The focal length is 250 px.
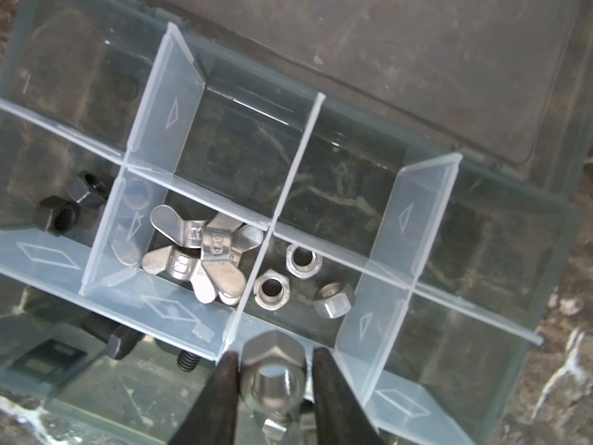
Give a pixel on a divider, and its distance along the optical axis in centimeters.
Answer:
(171,308), 13.7 centimeters

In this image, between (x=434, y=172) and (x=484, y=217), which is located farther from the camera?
(x=484, y=217)

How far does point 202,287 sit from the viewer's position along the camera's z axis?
155mm

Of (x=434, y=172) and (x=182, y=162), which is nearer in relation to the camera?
(x=434, y=172)

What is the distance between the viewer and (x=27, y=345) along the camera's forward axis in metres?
0.14

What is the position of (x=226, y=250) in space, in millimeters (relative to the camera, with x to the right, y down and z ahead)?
(-41, 15, 142)

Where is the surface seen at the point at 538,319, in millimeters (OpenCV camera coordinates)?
(125, 47, 142)

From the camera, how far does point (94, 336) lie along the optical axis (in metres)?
0.17

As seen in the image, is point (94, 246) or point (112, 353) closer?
point (94, 246)

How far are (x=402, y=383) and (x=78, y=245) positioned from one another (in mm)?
234

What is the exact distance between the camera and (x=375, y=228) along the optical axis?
0.18 meters

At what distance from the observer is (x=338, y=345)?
17.6 cm

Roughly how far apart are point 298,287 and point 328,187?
69mm

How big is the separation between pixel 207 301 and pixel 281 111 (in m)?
0.12

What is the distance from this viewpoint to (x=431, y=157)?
0.14 metres

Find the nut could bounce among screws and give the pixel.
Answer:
[274, 375]

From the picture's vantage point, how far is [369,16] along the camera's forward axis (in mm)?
172

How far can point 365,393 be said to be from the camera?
127 millimetres

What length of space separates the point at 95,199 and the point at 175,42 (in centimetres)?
10.1
